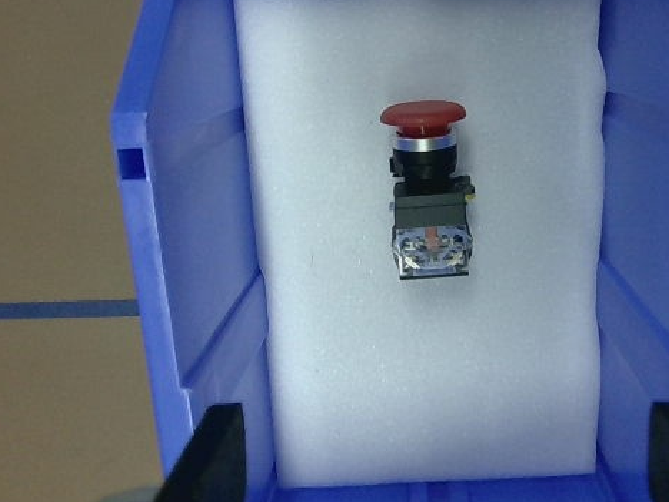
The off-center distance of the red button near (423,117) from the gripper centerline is 4mm left.
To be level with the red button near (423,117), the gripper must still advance 131mm.
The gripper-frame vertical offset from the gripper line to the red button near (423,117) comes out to 69mm up.
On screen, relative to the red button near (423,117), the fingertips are lower.
